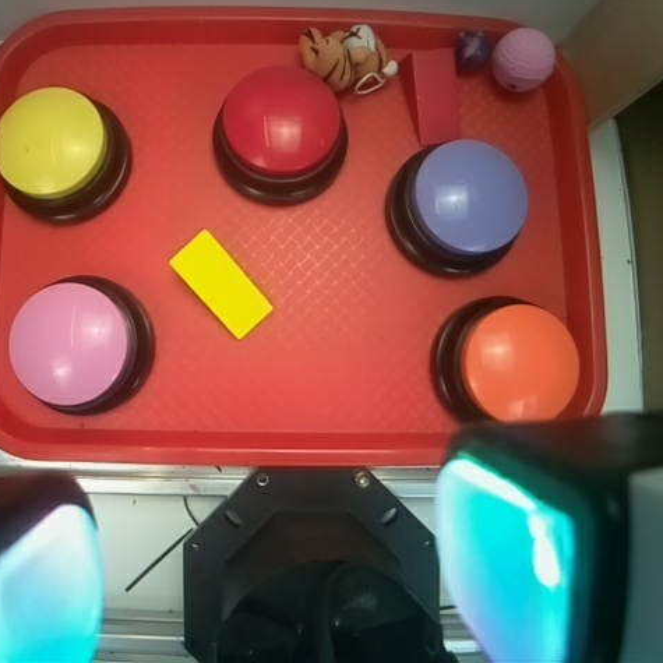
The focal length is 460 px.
Which way should the camera pan to push the yellow button at pixel (52, 145) further from the centre of the view, left or right? Right.
If we want the yellow button at pixel (52, 145) and the yellow wedge block at pixel (221, 282) less likely to touch, which way should the yellow wedge block at pixel (221, 282) be nudged sideways in the picture, left or right? Right.
